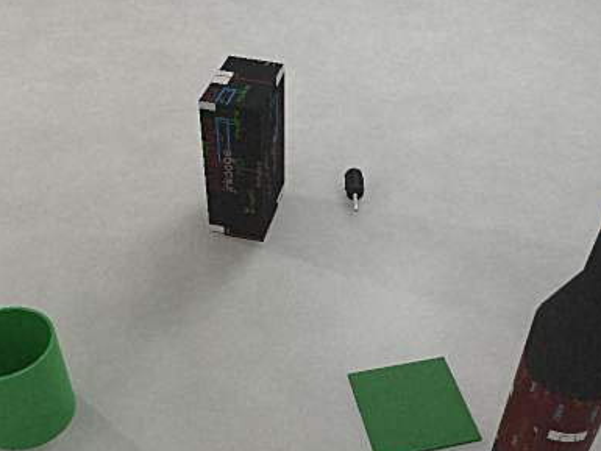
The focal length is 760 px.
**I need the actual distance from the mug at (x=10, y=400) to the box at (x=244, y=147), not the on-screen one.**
It comes to 33.8 centimeters.

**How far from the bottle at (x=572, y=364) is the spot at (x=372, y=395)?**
24.6 centimeters

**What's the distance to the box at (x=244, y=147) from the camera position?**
I'd estimate 81.4 centimeters.

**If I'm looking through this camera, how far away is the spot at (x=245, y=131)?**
That's 80.1 centimeters.

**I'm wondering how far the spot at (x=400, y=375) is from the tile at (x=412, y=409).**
That's roughly 4.2 centimeters.

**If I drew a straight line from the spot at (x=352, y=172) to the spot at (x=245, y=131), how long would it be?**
~20.6 centimeters

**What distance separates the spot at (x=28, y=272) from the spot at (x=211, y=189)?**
Roughly 21.4 centimeters in a straight line.

